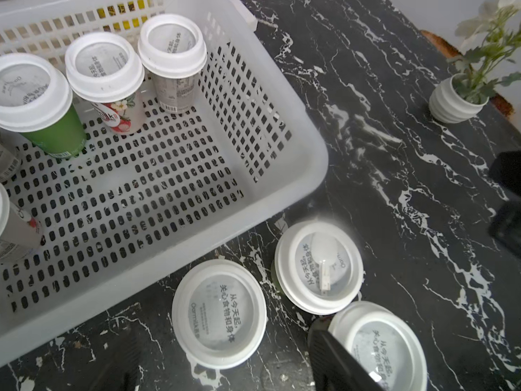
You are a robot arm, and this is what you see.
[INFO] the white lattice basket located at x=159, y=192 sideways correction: 76 mm left
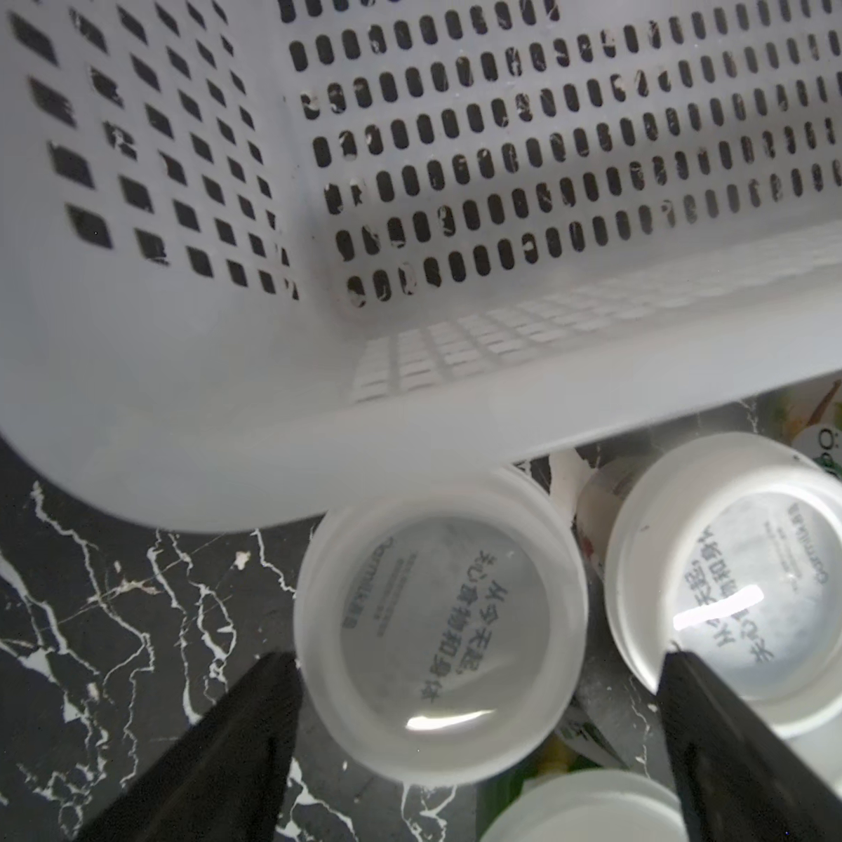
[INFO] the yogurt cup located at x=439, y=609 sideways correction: 11 mm left
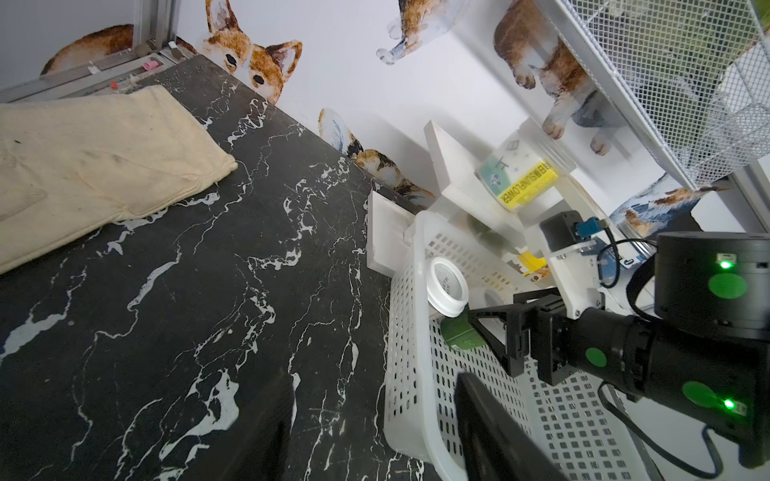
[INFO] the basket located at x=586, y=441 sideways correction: 281 mm right
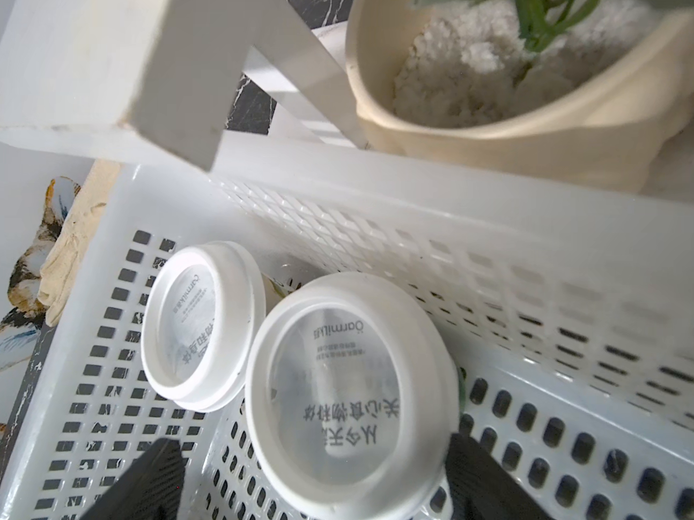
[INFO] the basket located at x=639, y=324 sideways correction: 66 mm right
